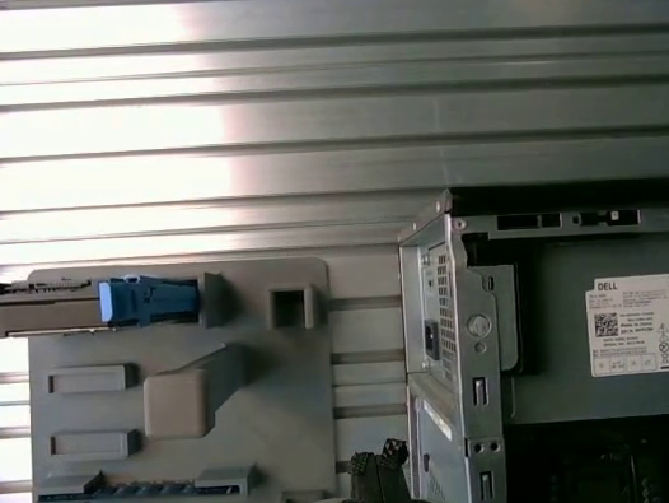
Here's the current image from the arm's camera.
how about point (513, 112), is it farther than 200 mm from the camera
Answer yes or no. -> Yes.
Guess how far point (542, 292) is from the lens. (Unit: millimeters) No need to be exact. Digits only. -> 214
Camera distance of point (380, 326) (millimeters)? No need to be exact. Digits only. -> 369
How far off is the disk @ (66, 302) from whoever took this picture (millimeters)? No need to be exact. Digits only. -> 217
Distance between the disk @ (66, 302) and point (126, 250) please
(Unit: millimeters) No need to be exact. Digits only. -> 163
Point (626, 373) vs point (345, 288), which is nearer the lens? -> point (626, 373)
